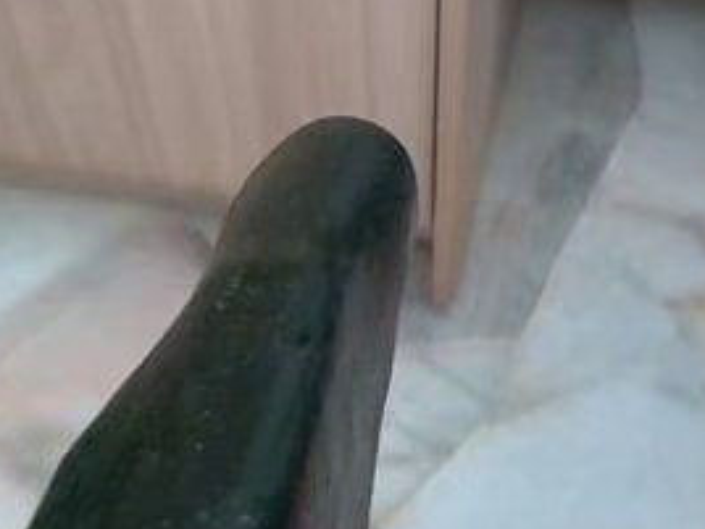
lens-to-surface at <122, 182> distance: 30.4 inches
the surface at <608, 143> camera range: 35.4 inches
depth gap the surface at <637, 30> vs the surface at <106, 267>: 6.4 inches
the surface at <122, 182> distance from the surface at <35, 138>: 2.5 inches
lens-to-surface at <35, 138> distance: 29.5 inches
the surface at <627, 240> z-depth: 32.8 inches
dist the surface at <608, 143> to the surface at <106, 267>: 16.4 inches
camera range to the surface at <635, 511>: 27.3 inches
